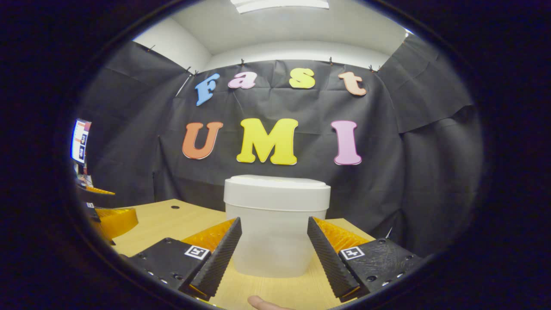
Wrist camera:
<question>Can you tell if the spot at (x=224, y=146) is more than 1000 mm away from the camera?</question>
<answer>no</answer>
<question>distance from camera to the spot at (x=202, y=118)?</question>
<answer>about 86.2 cm</answer>
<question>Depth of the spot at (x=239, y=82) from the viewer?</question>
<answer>about 89.1 cm</answer>
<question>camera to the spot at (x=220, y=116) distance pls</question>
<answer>about 85.3 cm</answer>
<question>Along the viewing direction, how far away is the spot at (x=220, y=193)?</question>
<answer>about 75.3 cm</answer>
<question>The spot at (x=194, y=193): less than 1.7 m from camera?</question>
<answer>yes</answer>
